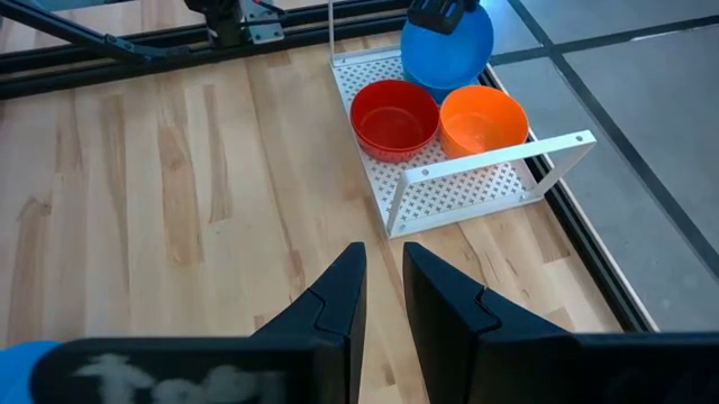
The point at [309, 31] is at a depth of 60.9 cm.
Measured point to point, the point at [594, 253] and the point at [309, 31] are 53.4 cm apart.
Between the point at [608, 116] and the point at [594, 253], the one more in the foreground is the point at [594, 253].
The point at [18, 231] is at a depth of 44.2 cm.
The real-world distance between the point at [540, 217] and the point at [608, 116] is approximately 158.3 cm.
